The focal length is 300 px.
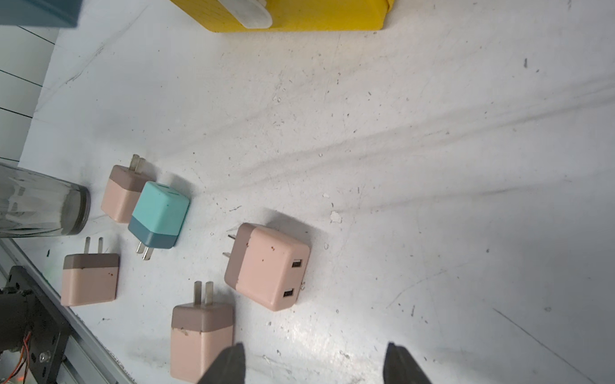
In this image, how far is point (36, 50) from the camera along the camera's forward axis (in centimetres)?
57.7

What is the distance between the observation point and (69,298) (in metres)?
0.284

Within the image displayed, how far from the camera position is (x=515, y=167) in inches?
5.79

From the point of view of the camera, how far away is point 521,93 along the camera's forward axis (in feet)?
0.495

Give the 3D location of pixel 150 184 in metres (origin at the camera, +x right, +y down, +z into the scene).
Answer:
(-0.138, -0.006, 0.269)

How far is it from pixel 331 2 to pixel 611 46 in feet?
0.467

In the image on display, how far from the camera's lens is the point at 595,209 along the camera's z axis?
129 mm

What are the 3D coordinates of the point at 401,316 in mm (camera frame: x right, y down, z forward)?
(52, 64, 164)

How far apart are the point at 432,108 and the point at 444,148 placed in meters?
0.024

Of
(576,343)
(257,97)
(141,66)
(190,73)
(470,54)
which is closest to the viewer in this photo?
(576,343)

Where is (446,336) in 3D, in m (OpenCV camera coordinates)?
(0.071, 0.068, 0.151)

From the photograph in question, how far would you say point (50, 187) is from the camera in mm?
349

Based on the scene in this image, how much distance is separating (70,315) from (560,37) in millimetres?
497

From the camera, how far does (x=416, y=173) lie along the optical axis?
17.2cm

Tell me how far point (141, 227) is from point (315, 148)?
0.167m

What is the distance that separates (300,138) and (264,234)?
0.072 meters

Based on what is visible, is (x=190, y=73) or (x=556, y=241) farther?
(x=190, y=73)

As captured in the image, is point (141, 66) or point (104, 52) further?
point (104, 52)

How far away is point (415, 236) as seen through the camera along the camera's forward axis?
16.7 centimetres

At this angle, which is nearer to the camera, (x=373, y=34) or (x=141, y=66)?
(x=373, y=34)

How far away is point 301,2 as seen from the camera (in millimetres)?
194

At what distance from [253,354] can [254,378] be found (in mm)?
14

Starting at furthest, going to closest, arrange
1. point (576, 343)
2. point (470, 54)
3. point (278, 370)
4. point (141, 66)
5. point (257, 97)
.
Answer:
1. point (141, 66)
2. point (257, 97)
3. point (278, 370)
4. point (470, 54)
5. point (576, 343)
